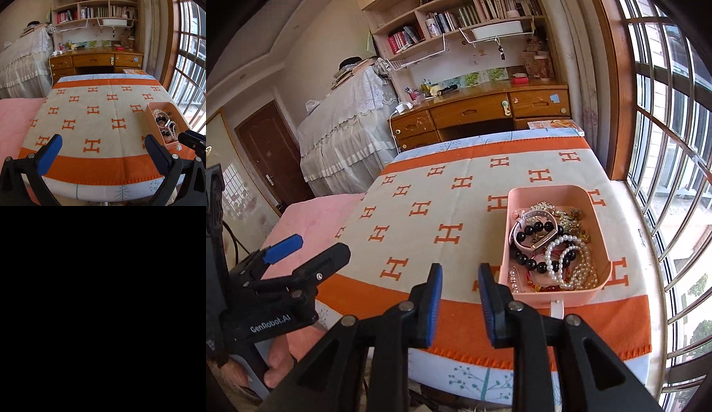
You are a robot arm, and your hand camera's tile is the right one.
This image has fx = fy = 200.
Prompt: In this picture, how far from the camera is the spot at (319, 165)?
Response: 61.2 in from the camera.

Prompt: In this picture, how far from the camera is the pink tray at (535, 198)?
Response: 11.7 in from the camera.

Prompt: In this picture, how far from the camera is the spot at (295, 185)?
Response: 90.5 in from the camera.

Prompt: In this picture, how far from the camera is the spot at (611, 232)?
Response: 9.0 in from the camera.

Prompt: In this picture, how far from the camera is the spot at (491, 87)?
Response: 39.8 in from the camera.

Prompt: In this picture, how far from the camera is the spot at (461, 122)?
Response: 42.3 in from the camera.

